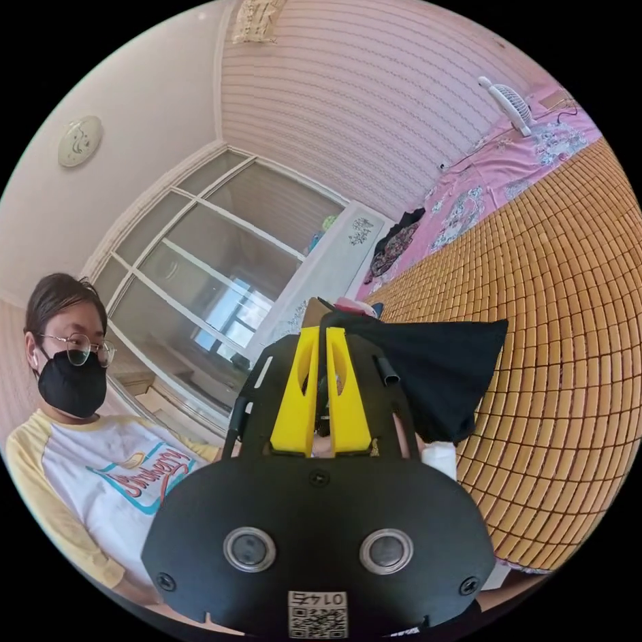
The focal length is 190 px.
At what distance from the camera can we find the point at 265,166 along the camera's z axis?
193.3 cm

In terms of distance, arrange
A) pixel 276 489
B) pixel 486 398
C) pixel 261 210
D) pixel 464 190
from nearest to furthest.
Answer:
1. pixel 276 489
2. pixel 486 398
3. pixel 464 190
4. pixel 261 210

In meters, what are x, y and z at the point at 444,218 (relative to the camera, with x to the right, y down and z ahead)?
(0.675, -0.567, 0.829)

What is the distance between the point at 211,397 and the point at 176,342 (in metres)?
0.59

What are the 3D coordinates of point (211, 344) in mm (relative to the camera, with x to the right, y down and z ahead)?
(-979, 206, 1532)

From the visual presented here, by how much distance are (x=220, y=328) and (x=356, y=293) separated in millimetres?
1229

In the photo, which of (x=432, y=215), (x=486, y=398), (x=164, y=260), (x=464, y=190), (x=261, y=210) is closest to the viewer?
(x=486, y=398)

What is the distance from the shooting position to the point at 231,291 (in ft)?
5.34

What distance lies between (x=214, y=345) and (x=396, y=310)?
1.52 meters

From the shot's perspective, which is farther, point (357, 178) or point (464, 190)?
point (357, 178)

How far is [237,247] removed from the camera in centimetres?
171.2

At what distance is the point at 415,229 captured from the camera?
3.794 feet

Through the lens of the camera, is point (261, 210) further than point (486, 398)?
Yes

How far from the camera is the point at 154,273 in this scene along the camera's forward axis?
1407mm

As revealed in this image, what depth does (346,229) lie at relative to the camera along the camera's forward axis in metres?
1.77

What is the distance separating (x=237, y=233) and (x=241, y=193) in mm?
578

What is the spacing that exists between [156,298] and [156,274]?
0.24 metres

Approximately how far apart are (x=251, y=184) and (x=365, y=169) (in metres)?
1.31

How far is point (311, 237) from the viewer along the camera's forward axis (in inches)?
76.97

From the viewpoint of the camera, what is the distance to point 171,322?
143.8 centimetres

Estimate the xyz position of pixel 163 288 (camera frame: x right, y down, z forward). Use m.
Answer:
(-1.482, -0.320, 1.418)

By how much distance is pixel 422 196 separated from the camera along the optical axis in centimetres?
141.2
